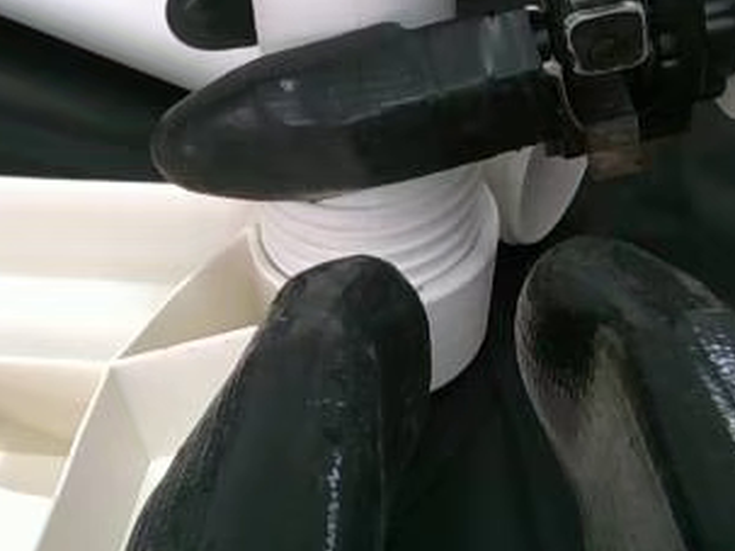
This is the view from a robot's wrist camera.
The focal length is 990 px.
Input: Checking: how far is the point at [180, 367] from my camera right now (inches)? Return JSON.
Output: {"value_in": 6.8}
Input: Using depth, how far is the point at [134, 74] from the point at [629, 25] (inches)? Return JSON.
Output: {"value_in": 7.5}
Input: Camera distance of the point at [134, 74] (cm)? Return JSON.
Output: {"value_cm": 29.9}
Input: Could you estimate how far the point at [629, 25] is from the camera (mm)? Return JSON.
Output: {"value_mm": 143}
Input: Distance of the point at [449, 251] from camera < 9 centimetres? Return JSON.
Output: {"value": false}
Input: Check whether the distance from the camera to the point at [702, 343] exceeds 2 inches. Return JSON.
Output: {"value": true}
